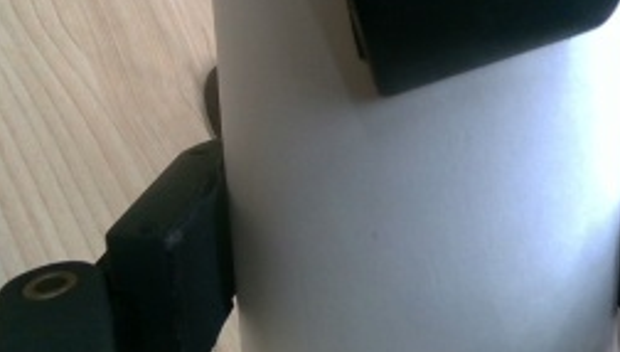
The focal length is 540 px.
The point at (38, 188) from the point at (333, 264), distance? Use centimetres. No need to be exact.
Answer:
~14 cm
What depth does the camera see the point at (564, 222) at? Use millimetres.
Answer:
~65 mm
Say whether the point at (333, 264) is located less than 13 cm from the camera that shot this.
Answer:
yes
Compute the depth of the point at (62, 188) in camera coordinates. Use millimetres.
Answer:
~183 mm
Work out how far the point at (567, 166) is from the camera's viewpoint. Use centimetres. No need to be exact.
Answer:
~6 cm
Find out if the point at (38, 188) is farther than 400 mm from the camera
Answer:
no
